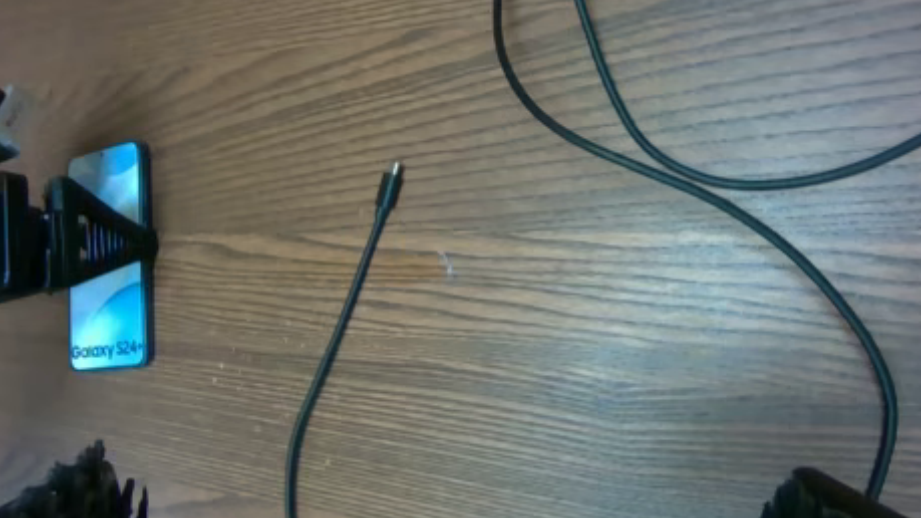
Robot, is the phone under 40 inches from your finger tips? (yes/no)
Answer:
yes
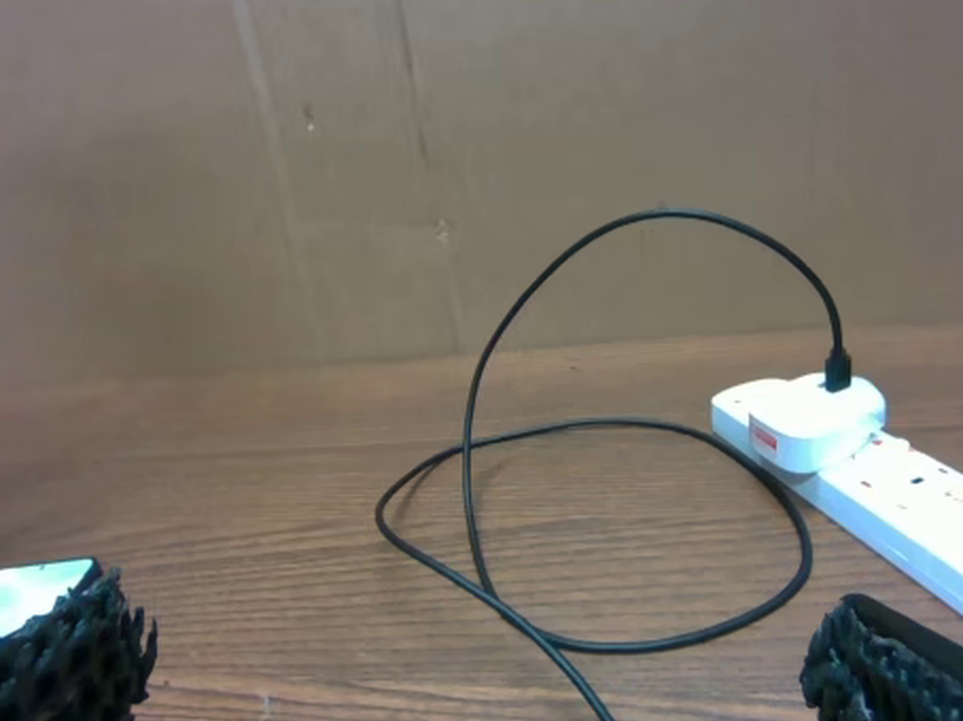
Robot, is the phone under 40 inches from your finger tips? (yes/no)
Answer:
yes
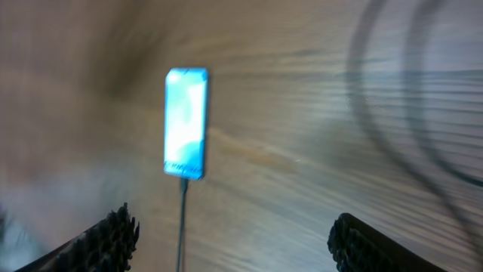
Robot, is the phone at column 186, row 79 under 30 inches from your finger tips? (yes/no)
Answer:
yes
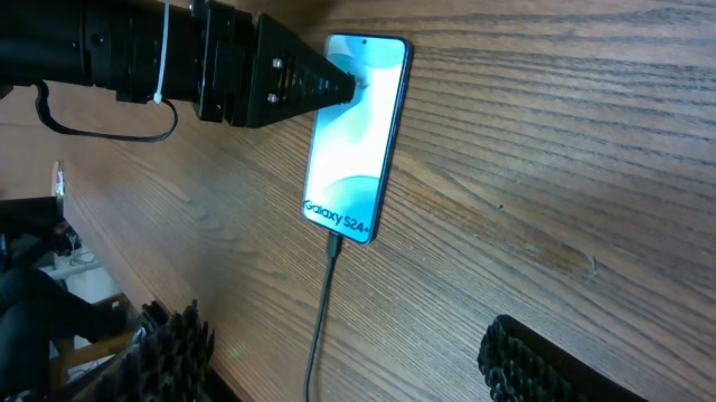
Robot, is the phone under 4.3 inches from your finger tips? (yes/no)
Answer:
no
